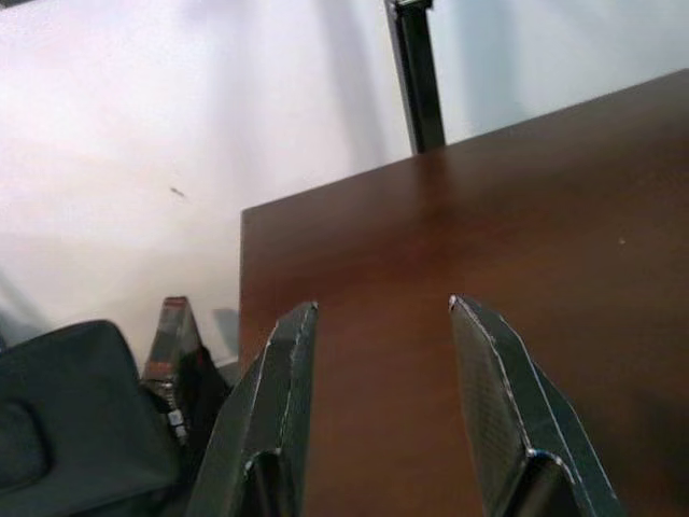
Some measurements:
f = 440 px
Q: From the camera, how far is the spot at pixel (331,17) (millimeters)? No need to be exact.
A: The depth is 776 mm.
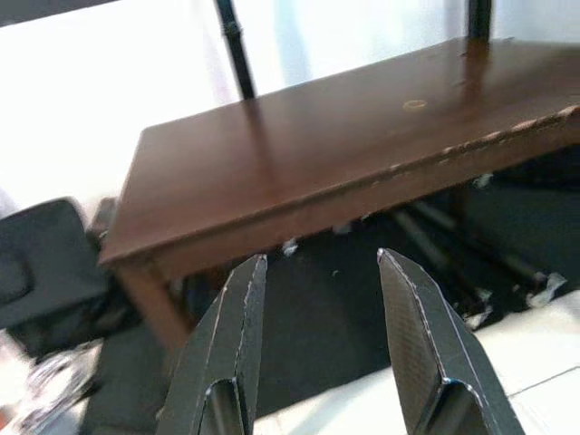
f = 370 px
Q: From the camera, how far is the spot at pixel (354,166) (millimeters)? No need to be exact.
A: The depth is 491 mm.
